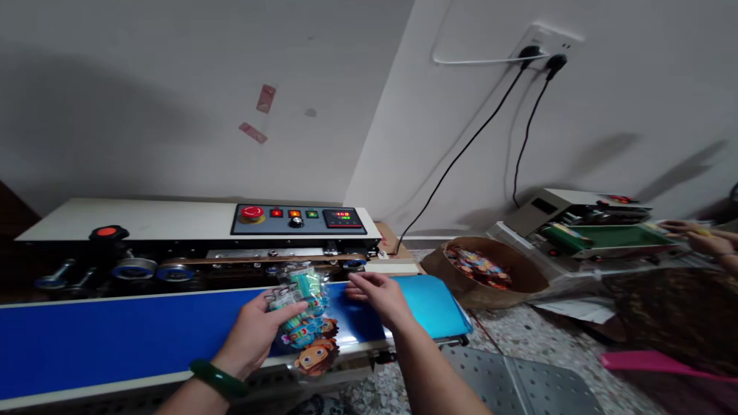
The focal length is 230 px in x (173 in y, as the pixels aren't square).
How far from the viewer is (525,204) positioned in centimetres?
113.3

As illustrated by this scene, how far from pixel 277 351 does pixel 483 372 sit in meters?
0.691

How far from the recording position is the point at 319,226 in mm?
445

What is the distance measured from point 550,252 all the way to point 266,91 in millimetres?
1198

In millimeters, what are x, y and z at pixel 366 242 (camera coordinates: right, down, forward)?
(-8, 99, 485)

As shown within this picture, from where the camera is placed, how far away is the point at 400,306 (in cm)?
34.0

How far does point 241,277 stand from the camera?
372 millimetres

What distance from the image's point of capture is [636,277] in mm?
1079

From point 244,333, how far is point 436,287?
395 mm

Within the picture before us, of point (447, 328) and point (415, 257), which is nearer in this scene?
point (447, 328)

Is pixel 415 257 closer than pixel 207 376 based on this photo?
No

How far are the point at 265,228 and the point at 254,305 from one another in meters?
0.182

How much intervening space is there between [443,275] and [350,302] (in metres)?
0.686

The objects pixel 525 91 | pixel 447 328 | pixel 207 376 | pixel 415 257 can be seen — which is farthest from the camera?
pixel 415 257

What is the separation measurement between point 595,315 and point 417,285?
3.236 feet

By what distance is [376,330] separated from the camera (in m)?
0.415

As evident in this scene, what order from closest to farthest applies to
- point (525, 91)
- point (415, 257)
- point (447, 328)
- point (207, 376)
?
point (207, 376), point (447, 328), point (525, 91), point (415, 257)

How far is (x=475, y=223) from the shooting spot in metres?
1.189

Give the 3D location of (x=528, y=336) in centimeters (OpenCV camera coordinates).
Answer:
(63.5, 69.3, 96.6)

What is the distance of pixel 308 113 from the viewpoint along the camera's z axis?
41.2cm

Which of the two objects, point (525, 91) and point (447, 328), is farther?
point (525, 91)

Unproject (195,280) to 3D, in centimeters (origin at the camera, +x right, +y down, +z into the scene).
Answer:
(-29.7, 16.7, 35.3)

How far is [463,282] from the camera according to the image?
2.861 feet
